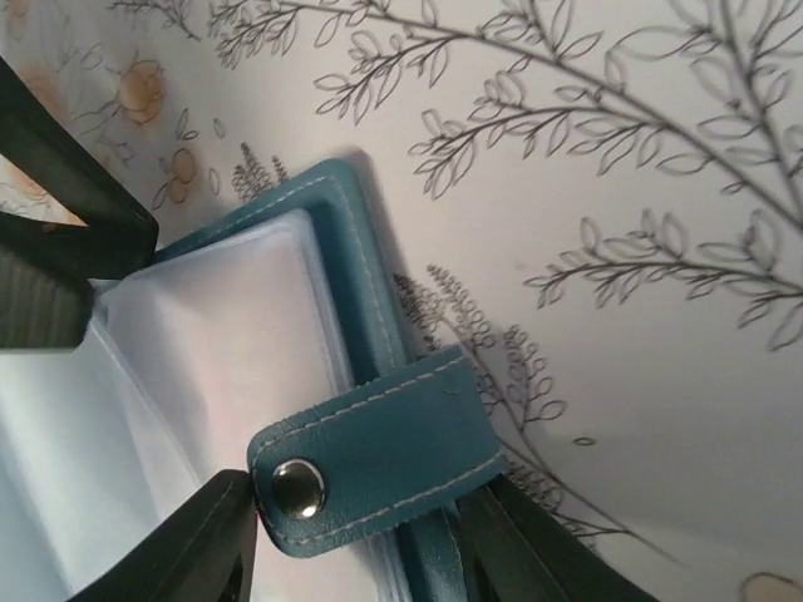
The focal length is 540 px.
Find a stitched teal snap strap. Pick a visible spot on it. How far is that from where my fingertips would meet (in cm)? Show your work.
Where the fingertips would meet: pixel (364, 497), depth ≈ 9.5 cm
Stitched teal snap strap: pixel (397, 442), depth ≈ 8.4 cm
Ahead = object depth - fingertip depth = 8.4 - 9.5 = -1.1 cm
Right of the fingertips ≈ 0.5 cm
Down from the fingertips ≈ -1.3 cm
Straight-line distance = √(ahead² + right² + down²) = √((-1.1)² + 0.5² + (-1.3)²) = 1.8 cm
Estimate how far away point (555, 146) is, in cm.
8.4
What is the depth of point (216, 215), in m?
0.13
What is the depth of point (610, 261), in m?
0.08
